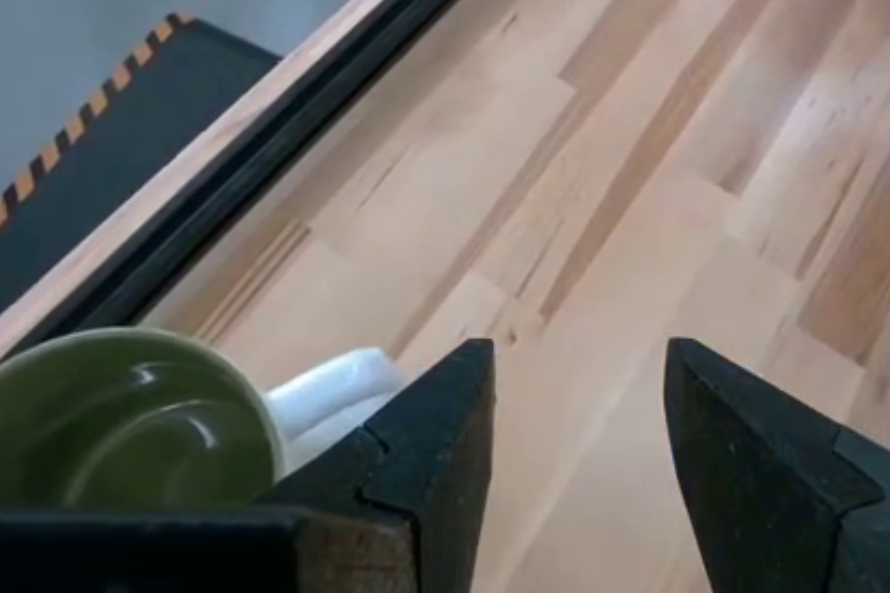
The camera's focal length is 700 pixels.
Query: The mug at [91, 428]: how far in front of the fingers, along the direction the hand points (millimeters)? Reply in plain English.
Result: Along the tool axis, the mug at [91, 428] sits beyond the tool tip by 110 millimetres.
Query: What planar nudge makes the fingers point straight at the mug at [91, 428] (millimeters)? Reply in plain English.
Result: To point right at the mug at [91, 428], I need to shift 163 millimetres to the left and 86 millimetres down.
